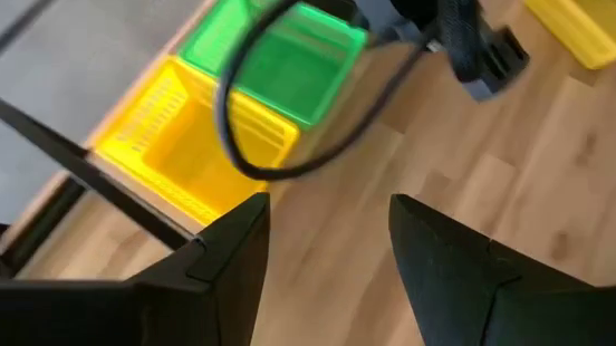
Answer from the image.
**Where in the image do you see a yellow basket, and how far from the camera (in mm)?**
column 184, row 145, 383 mm

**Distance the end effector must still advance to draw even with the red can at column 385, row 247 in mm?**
Not in frame.

